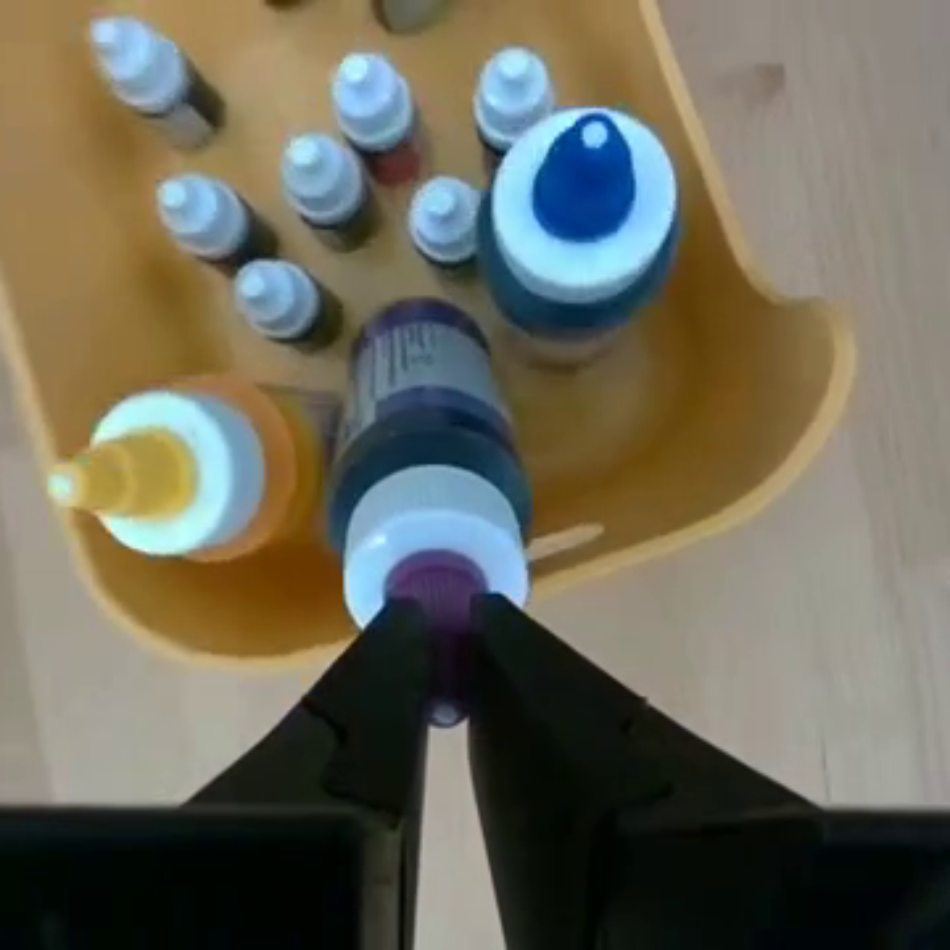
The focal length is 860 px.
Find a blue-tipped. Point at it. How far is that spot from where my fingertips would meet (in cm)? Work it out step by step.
Where the fingertips would meet: pixel (451, 633), depth ≈ 11.0 cm
Blue-tipped: pixel (584, 180), depth ≈ 12.4 cm
Forward = object depth − fingertip depth = 12.4 − 11.0 = 1.4 cm
Right of the fingertips ≈ 2.1 cm
Down from the fingertips ≈ -6.3 cm
Total distance = √(forward² + right² + down²) = √(1.4² + 2.1² + (-6.3)²) = 6.8 cm
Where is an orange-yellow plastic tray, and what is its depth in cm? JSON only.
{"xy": [671, 434], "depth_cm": 20.5}
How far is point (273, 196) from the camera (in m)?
0.234
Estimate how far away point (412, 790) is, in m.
0.063
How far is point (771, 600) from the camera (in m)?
0.215
